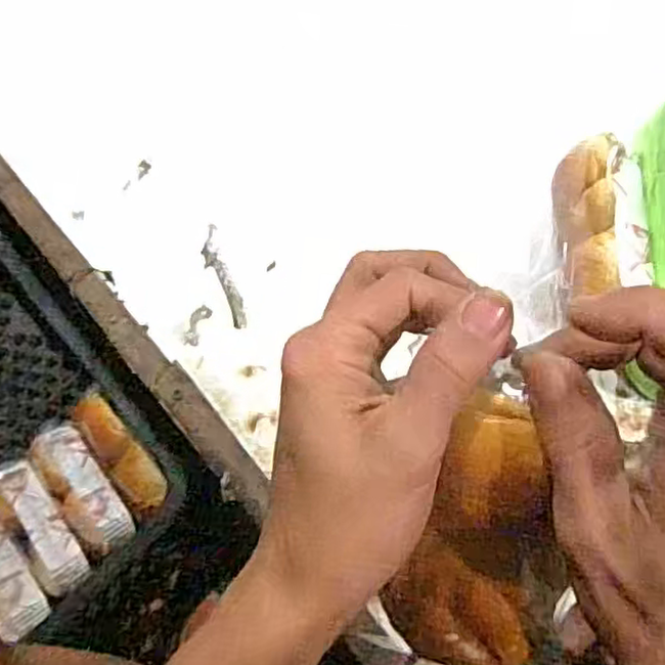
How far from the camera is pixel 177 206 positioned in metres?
0.507

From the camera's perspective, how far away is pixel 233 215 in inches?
19.70

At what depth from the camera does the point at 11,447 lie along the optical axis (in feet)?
2.578

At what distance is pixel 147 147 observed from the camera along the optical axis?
1.726 feet

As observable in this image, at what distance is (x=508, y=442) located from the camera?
0.737 ft

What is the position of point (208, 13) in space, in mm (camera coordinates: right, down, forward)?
(-104, -275, 563)

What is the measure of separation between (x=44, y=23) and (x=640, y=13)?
1.684 ft

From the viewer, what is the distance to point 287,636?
0.725 ft

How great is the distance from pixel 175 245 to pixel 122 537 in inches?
12.62

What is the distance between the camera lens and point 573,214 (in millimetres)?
430

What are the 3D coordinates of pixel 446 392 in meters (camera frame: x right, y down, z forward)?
(0.037, 0.018, 0.212)

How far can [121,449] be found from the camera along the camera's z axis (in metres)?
0.701

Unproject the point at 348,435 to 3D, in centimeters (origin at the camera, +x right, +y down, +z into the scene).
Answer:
(0.7, 3.1, 21.8)

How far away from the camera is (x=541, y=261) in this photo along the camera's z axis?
473 millimetres

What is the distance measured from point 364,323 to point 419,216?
0.293 meters
